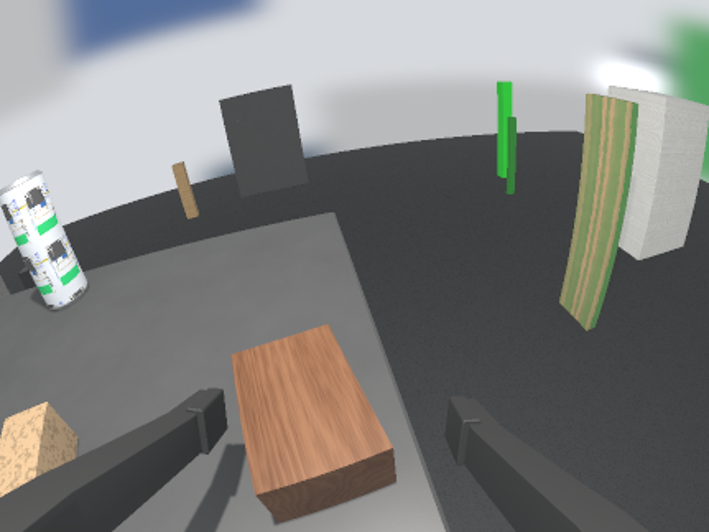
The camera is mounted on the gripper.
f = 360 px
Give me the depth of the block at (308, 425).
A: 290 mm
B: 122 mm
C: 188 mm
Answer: B
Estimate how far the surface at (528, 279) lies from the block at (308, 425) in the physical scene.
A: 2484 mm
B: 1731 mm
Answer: B
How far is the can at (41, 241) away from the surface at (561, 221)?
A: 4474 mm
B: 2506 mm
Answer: B
